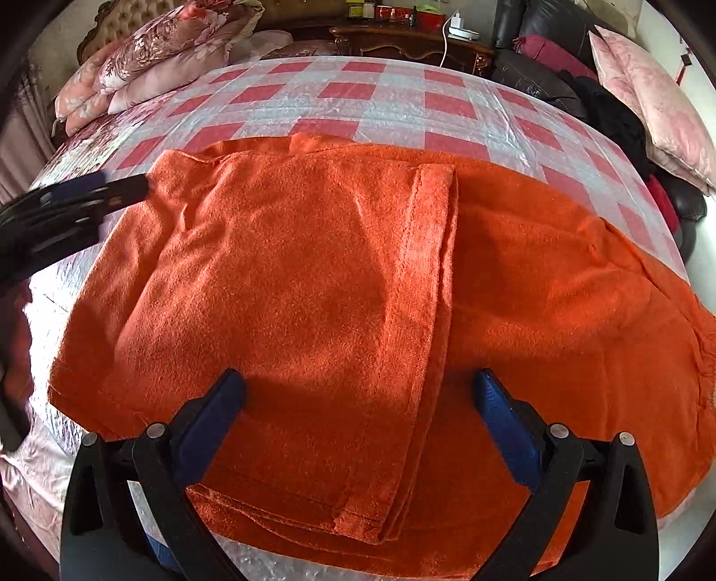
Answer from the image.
Please tell me the depth of the point at 355,88 as seen from the camera.
[a] 10 inches
[b] 5 inches
a
Please tell me the depth of the point at 364,392 as seen from the camera.
[a] 4 inches
[b] 1 inch
[c] 7 inches
[d] 2 inches
a
Please tell me the depth of the point at 180,346 as seen from the camera.
[a] 4 inches
[b] 2 inches
[c] 3 inches
a
Please tell me the depth of the point at 460,470 as seen from the camera.
[a] 2 inches
[b] 1 inch
[c] 4 inches
c
Please tell me the depth of the point at 368,297 as seen from the camera.
[a] 3 inches
[b] 5 inches
[c] 2 inches
b
Please tell me the depth of the point at 279,437 as seen from the camera.
[a] 4 inches
[b] 1 inch
[c] 7 inches
[d] 2 inches
a
Work out how far the point at 325,129 is from the camera's viewpoint.
[a] 8 inches
[b] 4 inches
a
